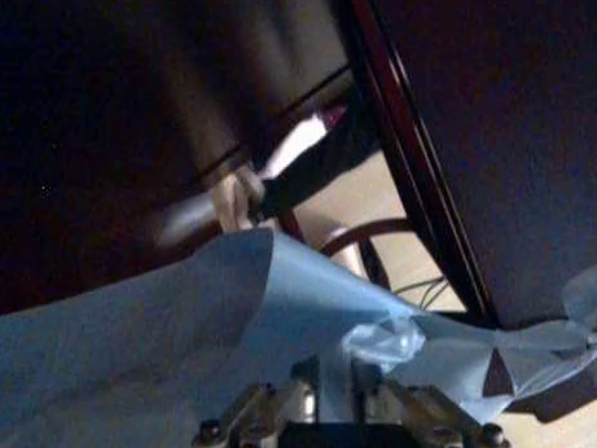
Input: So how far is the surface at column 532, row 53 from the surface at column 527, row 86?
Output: 1.7 centimeters
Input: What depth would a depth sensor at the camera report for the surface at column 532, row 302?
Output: 26.4 centimeters
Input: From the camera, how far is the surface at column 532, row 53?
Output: 27.2 centimeters
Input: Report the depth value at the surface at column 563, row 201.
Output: 25.9 centimeters
